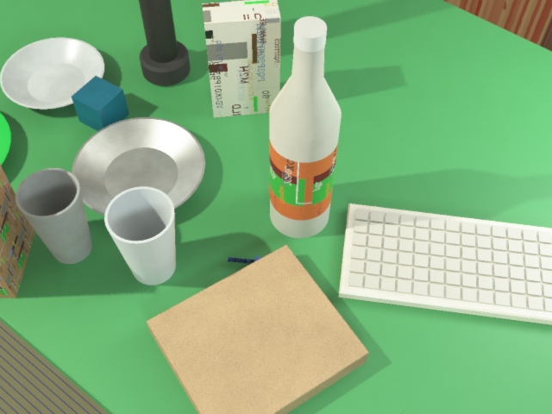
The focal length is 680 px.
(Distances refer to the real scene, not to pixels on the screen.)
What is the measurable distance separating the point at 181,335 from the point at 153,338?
4.5cm

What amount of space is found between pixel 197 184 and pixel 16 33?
43.1 centimetres

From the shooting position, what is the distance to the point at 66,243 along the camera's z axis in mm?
782

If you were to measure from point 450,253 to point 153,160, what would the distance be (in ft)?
1.32

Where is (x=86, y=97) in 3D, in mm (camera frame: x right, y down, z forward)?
(-253, -147, 917)

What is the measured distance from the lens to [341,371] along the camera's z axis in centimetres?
72.3

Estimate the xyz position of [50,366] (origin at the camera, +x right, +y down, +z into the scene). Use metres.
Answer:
(-0.510, 0.360, 1.552)

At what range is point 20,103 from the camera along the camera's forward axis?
0.94 m

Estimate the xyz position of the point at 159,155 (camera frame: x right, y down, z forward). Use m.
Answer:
(-0.157, -0.069, 0.917)

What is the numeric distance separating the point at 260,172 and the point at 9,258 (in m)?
0.33

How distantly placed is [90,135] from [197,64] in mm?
198

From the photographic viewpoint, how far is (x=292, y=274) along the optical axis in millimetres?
786

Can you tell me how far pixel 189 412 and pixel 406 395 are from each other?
0.23 meters

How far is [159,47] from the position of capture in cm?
95.1

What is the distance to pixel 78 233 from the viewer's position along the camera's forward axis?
2.565 ft

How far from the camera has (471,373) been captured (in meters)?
0.75

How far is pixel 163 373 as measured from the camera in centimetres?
74.6

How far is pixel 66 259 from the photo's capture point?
81.3 cm
